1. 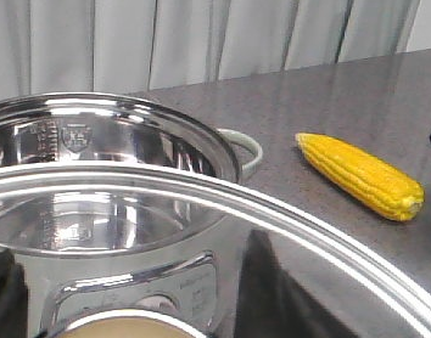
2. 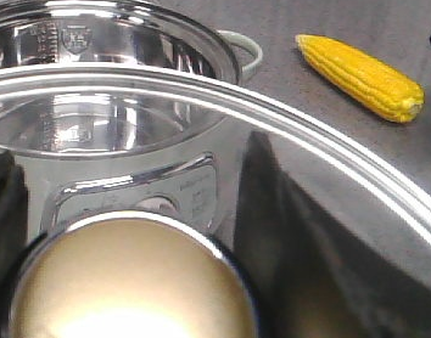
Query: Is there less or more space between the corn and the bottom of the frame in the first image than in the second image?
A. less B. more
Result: A
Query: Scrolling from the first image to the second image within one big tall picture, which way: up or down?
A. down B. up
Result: A
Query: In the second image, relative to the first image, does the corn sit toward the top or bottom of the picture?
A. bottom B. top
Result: B
